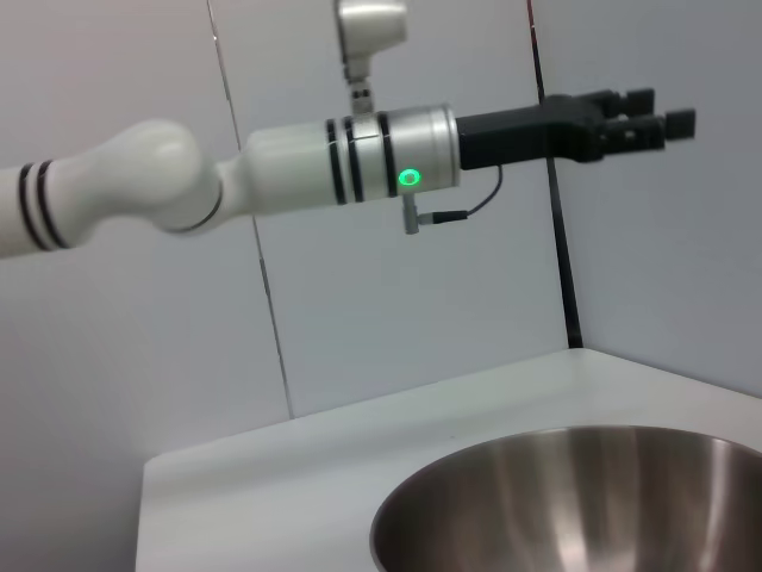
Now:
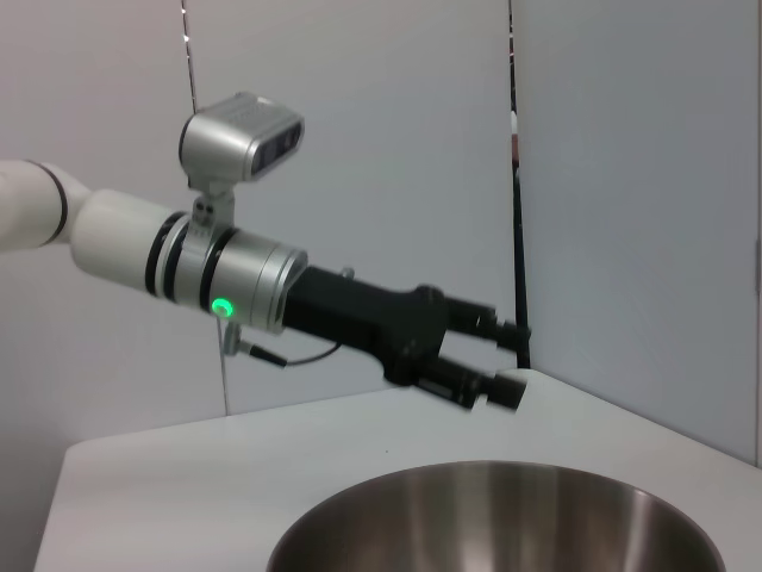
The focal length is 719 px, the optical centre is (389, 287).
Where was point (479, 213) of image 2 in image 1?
[516, 199]
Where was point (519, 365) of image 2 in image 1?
[571, 345]
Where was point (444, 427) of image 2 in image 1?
[506, 408]
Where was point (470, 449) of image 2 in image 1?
[535, 427]
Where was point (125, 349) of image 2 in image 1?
[192, 362]
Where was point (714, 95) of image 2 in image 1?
[745, 58]
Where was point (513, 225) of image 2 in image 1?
[551, 207]
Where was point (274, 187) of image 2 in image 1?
hidden
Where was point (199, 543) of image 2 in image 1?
[291, 534]
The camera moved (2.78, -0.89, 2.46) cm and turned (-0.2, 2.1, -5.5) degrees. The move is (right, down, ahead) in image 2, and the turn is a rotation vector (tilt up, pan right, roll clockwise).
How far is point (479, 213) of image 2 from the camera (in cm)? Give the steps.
Same point in image 1: (516, 199)
Lens distortion: small
Corrected for the turn = (516, 199) rotated by (0.2, -2.1, 5.5) degrees = (497, 208)
Shift in x = 497 - 479 = 18 px
Pixels from centre = 497 - 389 = 108 px
Depth = (focal length · move right - pixels from centre · move ahead) / shift = (719 · 2.78 - 108 · 2.46) / 18 = (1998.82 - 265.68) / 18 = 1733.14 / 18 = 96.3 cm
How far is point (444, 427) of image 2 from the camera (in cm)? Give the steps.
Same point in image 1: (506, 408)
Lens distortion: small
Corrected for the turn = (506, 408) rotated by (0.2, -2.1, 5.5) degrees = (467, 414)
Shift in x = 467 - 444 = 23 px
Pixels from centre = 467 - 389 = 78 px
Depth = (focal length · move right - pixels from centre · move ahead) / shift = (719 · 2.78 - 78 · 2.46) / 23 = (1998.82 - 191.88) / 23 = 1806.94 / 23 = 78.6 cm
